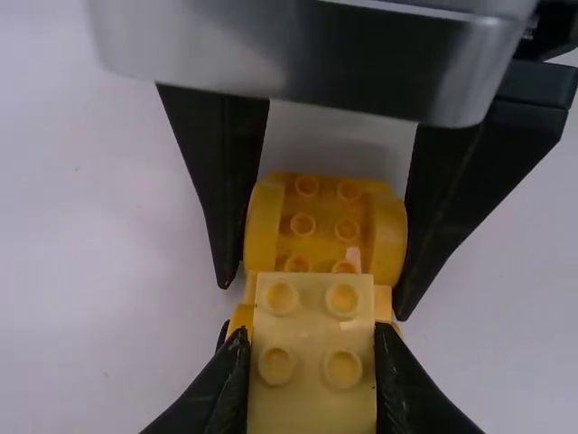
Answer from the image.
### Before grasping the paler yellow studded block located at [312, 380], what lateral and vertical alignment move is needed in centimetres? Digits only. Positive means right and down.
(0.3, 0.2)

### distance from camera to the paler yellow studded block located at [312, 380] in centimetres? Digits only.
8.8

